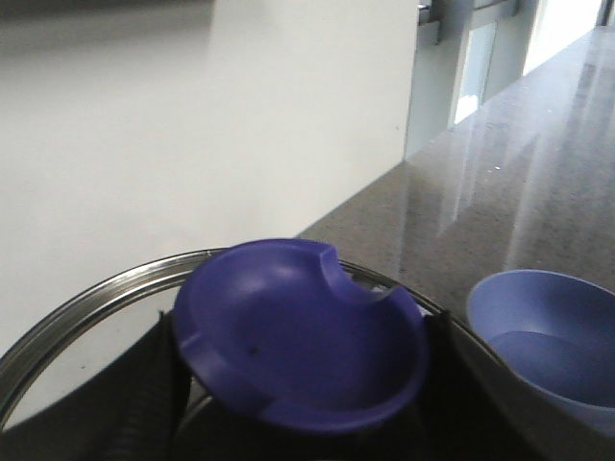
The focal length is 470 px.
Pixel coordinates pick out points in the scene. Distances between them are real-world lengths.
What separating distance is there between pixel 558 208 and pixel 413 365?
637mm

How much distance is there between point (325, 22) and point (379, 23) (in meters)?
0.116

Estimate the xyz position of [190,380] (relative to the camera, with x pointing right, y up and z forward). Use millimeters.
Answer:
(-26, -38, 106)

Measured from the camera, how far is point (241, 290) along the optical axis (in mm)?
123

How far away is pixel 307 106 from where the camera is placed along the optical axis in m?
0.522

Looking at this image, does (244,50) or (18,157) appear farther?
(244,50)

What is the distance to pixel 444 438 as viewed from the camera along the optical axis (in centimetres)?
9.6

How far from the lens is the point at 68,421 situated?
0.224ft

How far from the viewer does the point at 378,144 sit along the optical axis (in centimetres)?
69.7

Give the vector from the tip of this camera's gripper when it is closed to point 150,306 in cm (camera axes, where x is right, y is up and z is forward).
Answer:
(-5.7, -0.2, 5.8)

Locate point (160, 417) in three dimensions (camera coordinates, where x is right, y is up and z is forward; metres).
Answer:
(-0.027, -0.038, 0.089)

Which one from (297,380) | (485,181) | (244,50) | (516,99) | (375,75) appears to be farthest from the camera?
(516,99)

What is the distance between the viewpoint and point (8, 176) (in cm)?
29.3

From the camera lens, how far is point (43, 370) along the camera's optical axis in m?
0.150

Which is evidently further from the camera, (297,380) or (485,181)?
(485,181)

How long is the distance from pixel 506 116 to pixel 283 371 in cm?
97.3

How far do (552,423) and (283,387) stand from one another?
0.053m

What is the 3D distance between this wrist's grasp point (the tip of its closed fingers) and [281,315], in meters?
0.010

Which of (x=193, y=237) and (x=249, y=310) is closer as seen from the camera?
(x=249, y=310)

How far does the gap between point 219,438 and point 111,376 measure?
0.154 ft

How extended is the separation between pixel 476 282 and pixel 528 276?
0.090m

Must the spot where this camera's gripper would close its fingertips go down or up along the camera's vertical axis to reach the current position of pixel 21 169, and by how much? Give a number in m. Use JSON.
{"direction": "up", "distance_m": 0.059}

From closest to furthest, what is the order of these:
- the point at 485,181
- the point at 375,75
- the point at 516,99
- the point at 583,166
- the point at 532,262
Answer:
the point at 532,262 → the point at 375,75 → the point at 485,181 → the point at 583,166 → the point at 516,99

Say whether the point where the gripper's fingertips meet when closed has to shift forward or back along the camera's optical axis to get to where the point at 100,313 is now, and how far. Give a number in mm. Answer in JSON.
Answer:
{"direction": "forward", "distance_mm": 49}

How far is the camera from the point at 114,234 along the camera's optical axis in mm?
370

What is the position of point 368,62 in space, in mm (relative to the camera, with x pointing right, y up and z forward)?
(76, 187, 598)

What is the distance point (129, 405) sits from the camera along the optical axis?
2.92 inches
